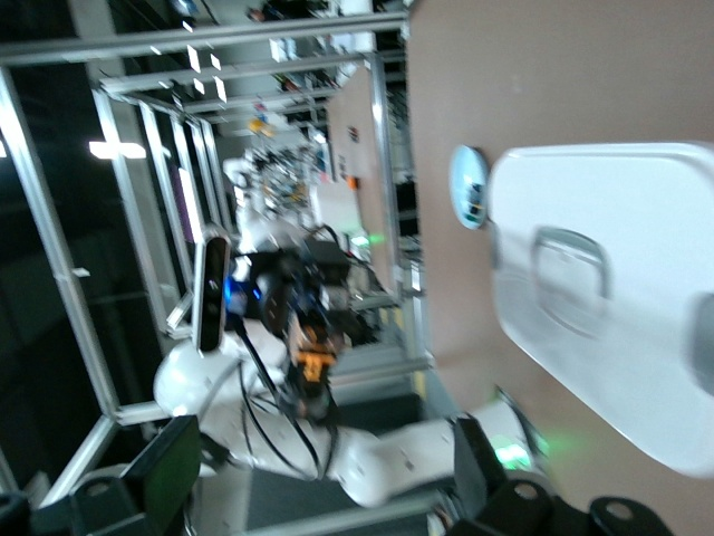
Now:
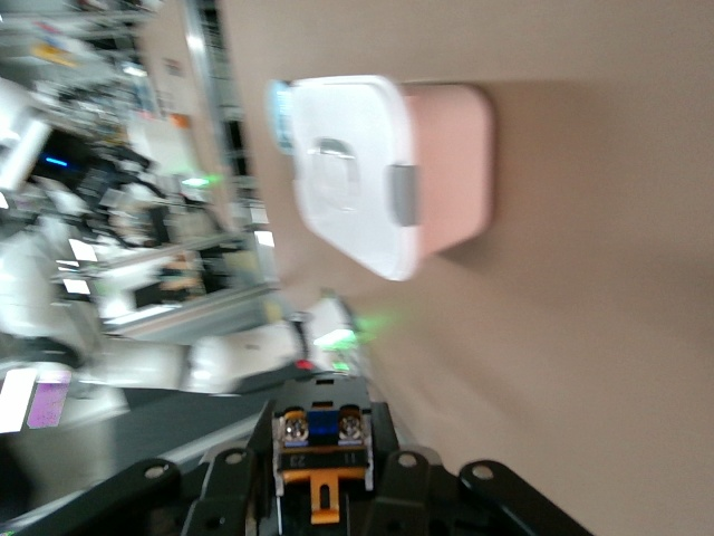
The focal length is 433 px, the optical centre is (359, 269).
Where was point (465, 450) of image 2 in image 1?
out of view
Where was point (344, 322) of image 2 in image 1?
[519, 436]
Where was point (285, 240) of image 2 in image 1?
[447, 314]
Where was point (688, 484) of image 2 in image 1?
out of view
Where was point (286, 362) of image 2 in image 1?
[440, 476]
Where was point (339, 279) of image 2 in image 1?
[520, 383]
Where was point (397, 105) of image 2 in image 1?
out of view
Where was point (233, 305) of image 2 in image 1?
[384, 378]
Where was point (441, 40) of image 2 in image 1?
out of view
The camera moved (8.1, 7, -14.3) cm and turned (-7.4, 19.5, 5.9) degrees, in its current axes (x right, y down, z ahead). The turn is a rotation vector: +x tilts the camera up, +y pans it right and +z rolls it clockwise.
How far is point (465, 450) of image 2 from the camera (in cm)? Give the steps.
Same point in image 1: out of view, so can't triangulate
Depth ≈ 78.8 cm
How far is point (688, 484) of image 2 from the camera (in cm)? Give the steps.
Same point in image 1: out of view, so can't triangulate
Depth ≈ 42.5 cm
